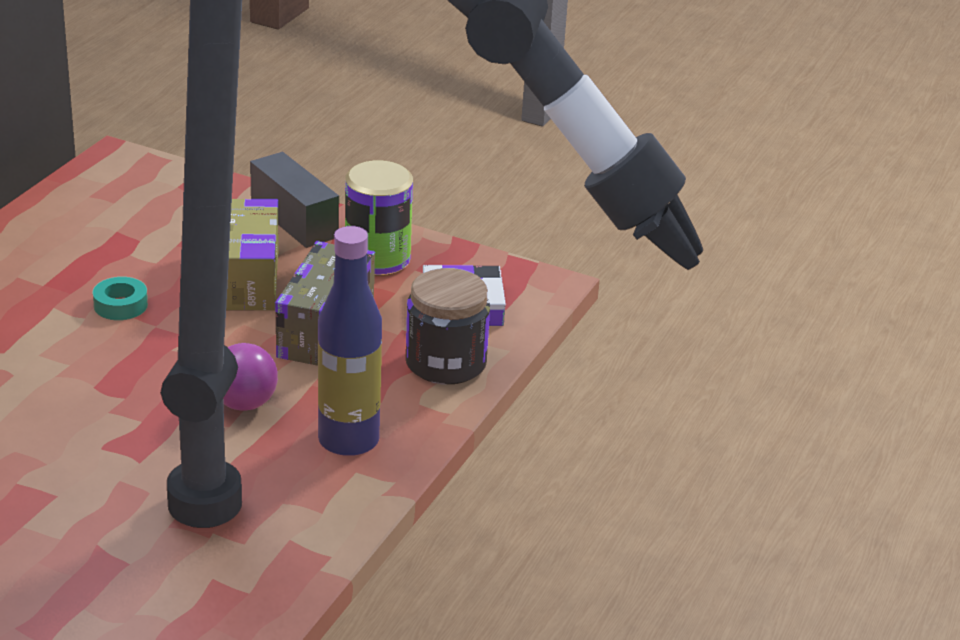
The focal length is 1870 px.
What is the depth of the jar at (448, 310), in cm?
191.8
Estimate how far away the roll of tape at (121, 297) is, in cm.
194.1
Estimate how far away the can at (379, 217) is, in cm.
206.7
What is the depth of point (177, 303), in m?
2.010
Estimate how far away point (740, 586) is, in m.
2.608
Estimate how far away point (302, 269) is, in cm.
195.0
